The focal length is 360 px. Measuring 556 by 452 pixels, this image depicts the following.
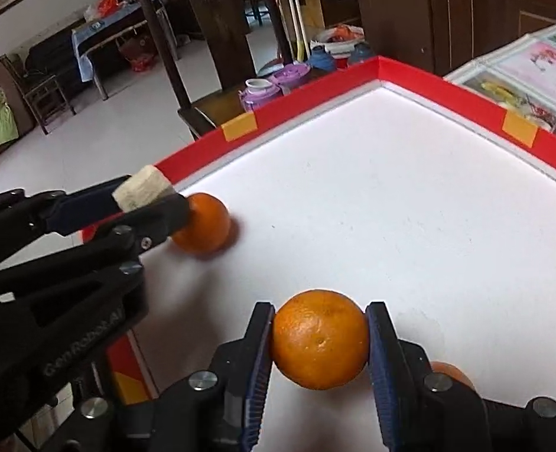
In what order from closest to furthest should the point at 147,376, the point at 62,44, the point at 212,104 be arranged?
the point at 147,376, the point at 212,104, the point at 62,44

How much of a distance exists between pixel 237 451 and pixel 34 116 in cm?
401.2

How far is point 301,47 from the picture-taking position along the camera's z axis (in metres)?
1.96

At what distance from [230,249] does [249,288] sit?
30 mm

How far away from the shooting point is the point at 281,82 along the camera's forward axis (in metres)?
0.54

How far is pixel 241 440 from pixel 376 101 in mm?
267

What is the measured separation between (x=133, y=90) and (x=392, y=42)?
245.8 centimetres

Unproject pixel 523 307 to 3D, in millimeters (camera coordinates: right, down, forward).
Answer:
(112, 39, 137)

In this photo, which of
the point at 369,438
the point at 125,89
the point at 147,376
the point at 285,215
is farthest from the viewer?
the point at 125,89

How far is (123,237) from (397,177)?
0.16 metres

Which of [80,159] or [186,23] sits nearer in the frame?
[80,159]

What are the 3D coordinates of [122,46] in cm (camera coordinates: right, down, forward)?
(-173.7, -190.7, 334.6)

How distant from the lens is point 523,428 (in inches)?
2.27

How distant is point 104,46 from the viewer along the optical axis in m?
3.12

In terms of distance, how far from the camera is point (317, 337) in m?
0.10

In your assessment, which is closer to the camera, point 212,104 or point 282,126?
point 282,126

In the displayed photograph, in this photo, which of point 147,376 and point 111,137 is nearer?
point 147,376

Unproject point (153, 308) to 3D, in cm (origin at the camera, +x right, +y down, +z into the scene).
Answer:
(-6.9, 4.5, 18.8)

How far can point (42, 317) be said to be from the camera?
88 millimetres

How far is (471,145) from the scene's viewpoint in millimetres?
217

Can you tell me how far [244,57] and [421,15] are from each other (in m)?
0.77

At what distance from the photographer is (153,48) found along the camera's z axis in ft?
11.75

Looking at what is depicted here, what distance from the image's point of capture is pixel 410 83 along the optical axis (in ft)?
0.85
